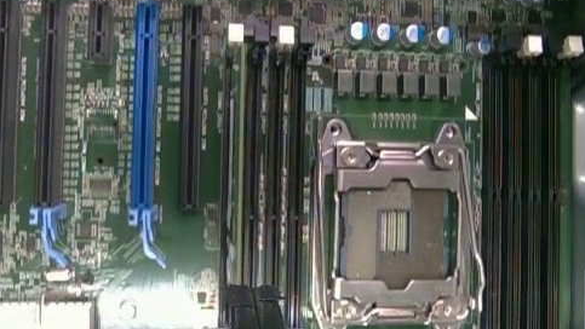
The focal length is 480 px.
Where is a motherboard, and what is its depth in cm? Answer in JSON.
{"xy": [155, 117], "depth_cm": 21.7}
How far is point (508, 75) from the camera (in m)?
0.23
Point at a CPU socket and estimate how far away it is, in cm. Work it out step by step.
Position in the image: (393, 257)
Endpoints: (397, 143), (397, 323)
Span in the image = 323 - 143 = 180 px
Actual span ≈ 8.3 cm
Distance from the camera = focal length × actual span / span in the image = 480 × 8.3 / 180 = 22.1 cm
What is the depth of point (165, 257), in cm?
21.6
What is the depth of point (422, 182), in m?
0.22
